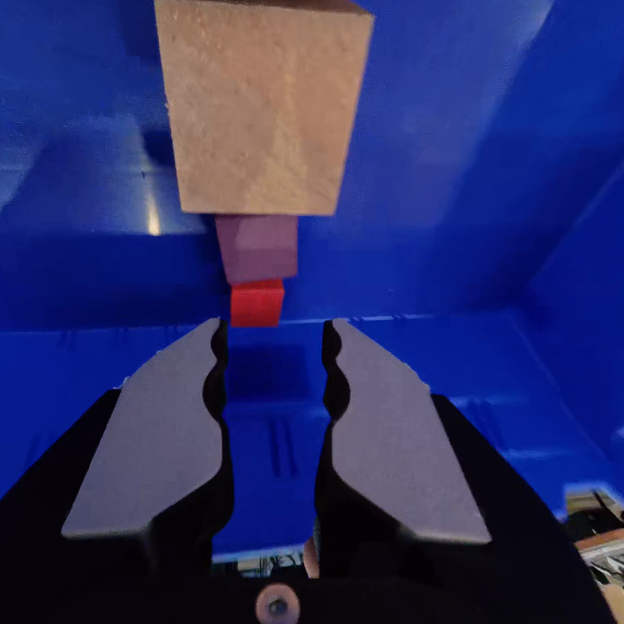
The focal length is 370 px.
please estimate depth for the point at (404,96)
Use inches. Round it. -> About 5 in from the camera.
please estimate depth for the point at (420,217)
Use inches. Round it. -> About 6 in from the camera.
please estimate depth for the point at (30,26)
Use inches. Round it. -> About 4 in from the camera.
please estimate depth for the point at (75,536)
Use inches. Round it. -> About 2 in from the camera.
